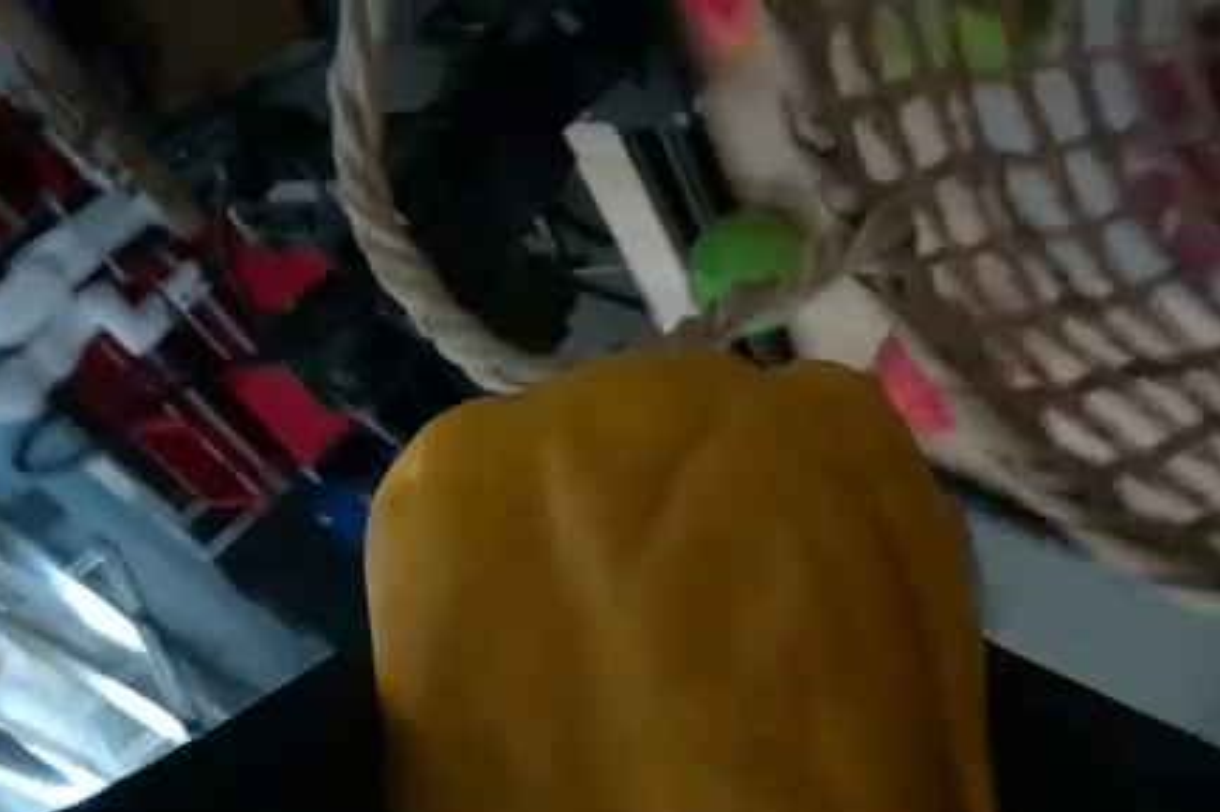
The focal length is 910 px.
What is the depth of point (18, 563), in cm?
436.8
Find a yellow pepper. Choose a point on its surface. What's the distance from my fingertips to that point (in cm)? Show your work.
Where the fingertips would meet: at (687, 673), depth ≈ 11.0 cm
Yellow pepper: at (681, 647), depth ≈ 8.1 cm
Ahead = object depth - fingertip depth = 8.1 - 11.0 = -2.9 cm
Right of the fingertips ≈ -0.3 cm
Down from the fingertips ≈ -0.7 cm
Distance = √(ahead² + right² + down²) = √((-2.9)² + (-0.3)² + (-0.7)²) = 3.0 cm
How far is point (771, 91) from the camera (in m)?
0.54
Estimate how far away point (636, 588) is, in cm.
8.1
